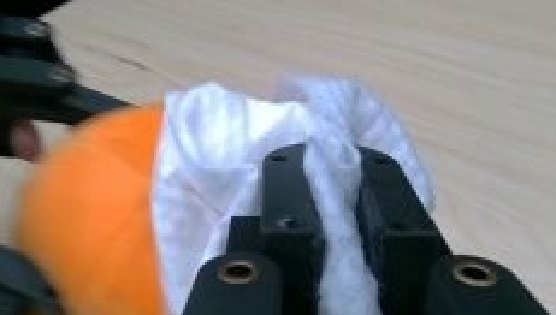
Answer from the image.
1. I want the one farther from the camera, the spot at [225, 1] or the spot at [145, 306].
The spot at [225, 1]
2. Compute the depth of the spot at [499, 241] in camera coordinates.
24.5 centimetres
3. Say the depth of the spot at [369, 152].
10.5 centimetres
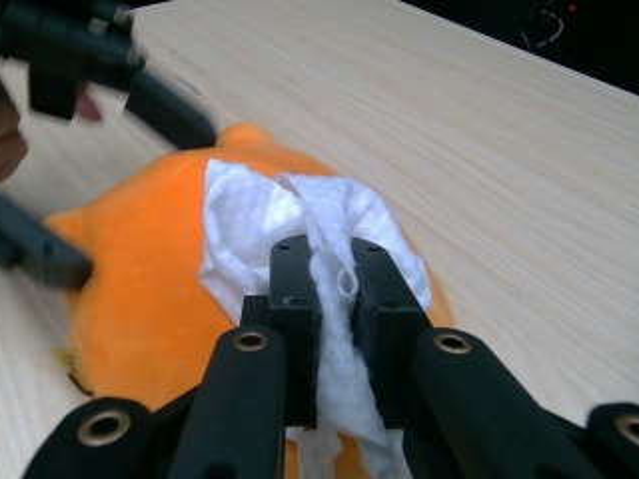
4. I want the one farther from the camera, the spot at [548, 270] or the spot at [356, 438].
The spot at [548, 270]
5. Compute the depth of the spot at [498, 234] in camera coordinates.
28.3 centimetres
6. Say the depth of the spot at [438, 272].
25.5 centimetres
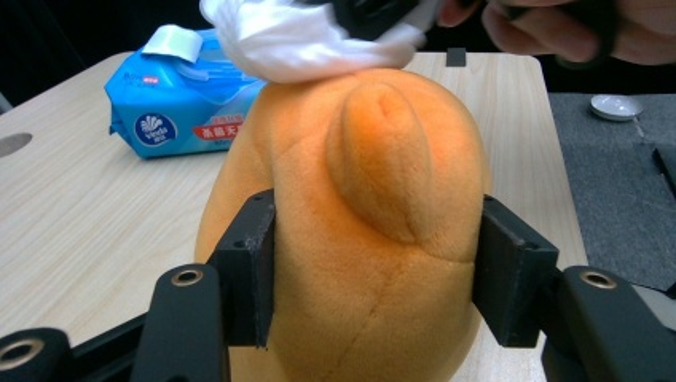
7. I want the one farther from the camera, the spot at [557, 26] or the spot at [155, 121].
The spot at [155, 121]
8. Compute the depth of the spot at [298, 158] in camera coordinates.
8.3 centimetres
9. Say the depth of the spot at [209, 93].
26.4 centimetres
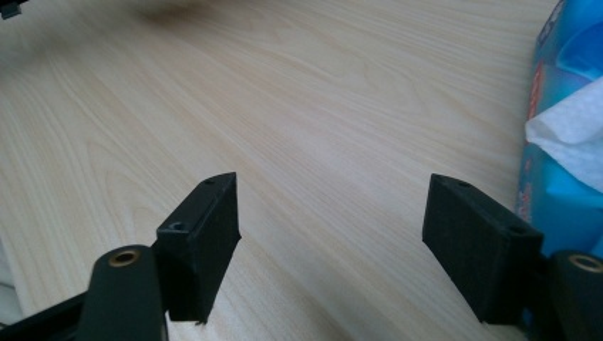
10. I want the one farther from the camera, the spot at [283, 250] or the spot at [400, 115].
The spot at [400, 115]
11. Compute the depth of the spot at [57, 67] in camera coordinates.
30.0 centimetres
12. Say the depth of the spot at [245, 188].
18.0 centimetres
